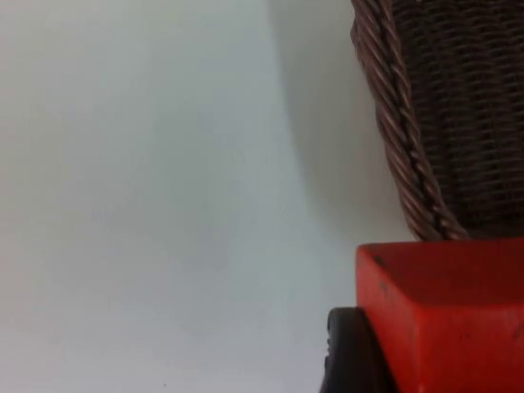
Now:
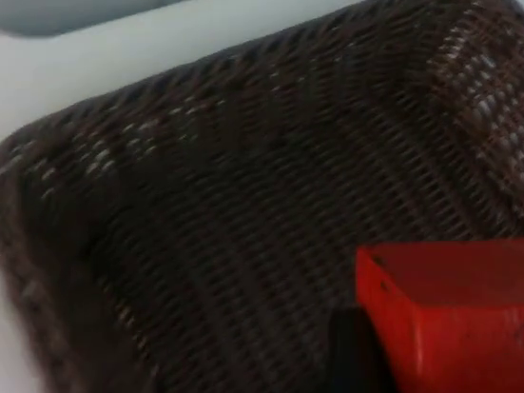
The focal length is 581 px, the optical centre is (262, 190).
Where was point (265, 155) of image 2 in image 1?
out of view
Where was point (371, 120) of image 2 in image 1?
out of view
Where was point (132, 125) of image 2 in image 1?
out of view
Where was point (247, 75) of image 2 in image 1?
out of view
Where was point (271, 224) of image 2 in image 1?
out of view
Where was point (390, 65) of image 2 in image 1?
out of view
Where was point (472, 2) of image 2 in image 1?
out of view
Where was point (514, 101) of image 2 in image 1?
out of view
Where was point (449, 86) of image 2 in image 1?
out of view
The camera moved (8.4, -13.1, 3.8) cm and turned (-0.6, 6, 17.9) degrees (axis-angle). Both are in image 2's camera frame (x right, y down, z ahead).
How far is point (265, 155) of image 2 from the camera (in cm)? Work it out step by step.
Same point in image 1: out of view, so can't triangulate
Depth ≈ 32.2 cm
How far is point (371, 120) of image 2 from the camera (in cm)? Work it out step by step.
Same point in image 1: out of view, so can't triangulate
Depth ≈ 34.1 cm
